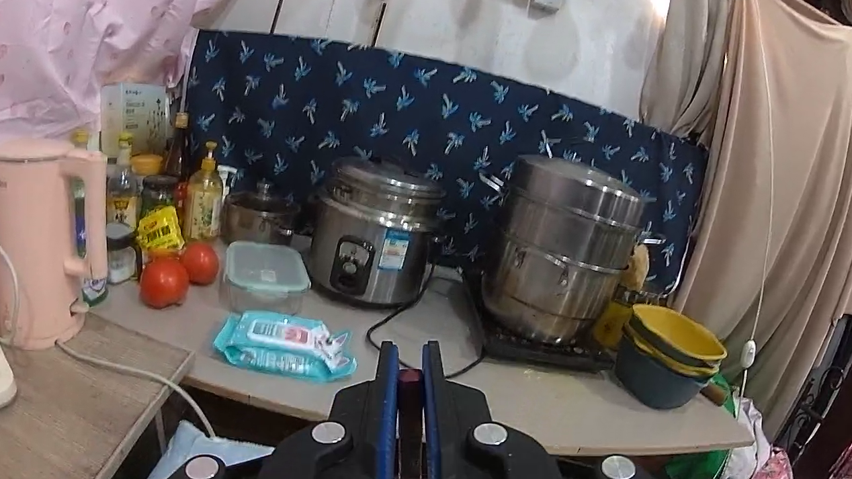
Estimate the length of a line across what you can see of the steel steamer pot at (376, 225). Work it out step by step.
Physical size ≈ 22.5 cm
Edge pixels: (316, 223), (432, 241)
Size in pixels = √((432 - 316)² + (241 - 223)²) = 117 px
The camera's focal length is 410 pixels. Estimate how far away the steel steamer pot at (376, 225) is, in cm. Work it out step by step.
Distance = focal length · physical size / size in pixels = 410 · 22.5 / 117 = 78.8 cm
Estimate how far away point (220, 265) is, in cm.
78.4
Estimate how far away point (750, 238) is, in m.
0.870
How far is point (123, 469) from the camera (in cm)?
32.7
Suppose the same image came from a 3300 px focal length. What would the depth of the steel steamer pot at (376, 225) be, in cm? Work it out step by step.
Distance = focal length · physical size / size in pixels = 3300 · 22.5 / 117 = 634.6 cm
